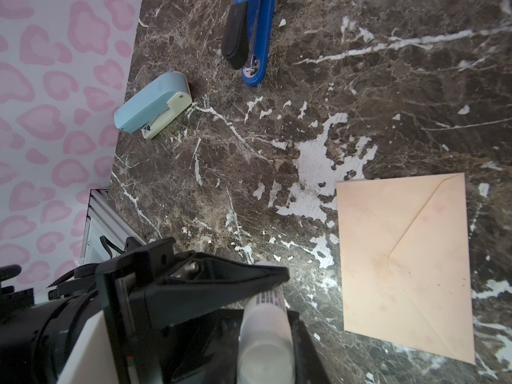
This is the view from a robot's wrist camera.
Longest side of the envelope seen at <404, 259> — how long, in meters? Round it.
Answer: Around 0.16 meters, longest side.
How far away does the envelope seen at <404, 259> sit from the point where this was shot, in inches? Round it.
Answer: Somewhere near 9 inches.
